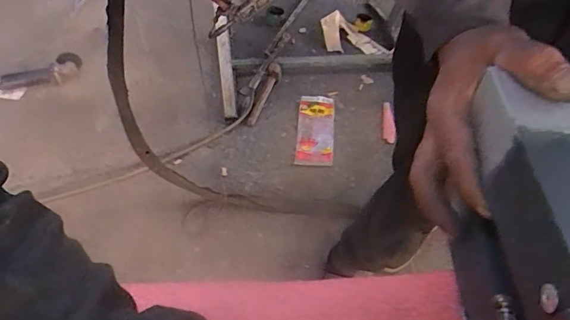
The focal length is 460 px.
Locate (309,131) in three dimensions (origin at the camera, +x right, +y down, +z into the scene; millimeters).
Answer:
(87, -104, 1650)

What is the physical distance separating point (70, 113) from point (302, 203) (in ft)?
2.974

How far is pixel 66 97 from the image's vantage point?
5.552ft

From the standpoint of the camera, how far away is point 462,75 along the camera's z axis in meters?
0.342

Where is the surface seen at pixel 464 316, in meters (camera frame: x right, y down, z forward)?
(0.124, 0.109, 0.316)

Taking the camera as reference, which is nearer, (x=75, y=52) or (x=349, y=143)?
(x=349, y=143)

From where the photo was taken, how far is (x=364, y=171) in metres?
1.484

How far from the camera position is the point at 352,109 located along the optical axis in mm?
1737

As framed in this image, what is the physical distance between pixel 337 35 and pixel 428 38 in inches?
62.73

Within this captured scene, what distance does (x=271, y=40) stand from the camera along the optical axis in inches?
77.10

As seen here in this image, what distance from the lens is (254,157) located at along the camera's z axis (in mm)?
1549

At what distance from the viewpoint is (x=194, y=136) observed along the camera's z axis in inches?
63.84

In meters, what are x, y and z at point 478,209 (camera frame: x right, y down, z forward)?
(0.128, 0.033, 0.302)

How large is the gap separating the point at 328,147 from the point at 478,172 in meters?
1.303

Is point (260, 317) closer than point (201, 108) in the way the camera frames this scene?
Yes

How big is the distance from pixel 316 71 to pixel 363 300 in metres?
1.563

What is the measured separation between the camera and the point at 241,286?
0.331 meters

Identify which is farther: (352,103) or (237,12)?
(352,103)

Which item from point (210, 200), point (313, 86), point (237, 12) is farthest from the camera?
point (313, 86)

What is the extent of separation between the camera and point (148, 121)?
1640mm

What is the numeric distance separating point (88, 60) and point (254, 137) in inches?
28.53

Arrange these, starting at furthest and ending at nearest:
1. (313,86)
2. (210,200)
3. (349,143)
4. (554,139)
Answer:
(313,86) > (349,143) > (210,200) > (554,139)

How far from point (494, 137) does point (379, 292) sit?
133 mm
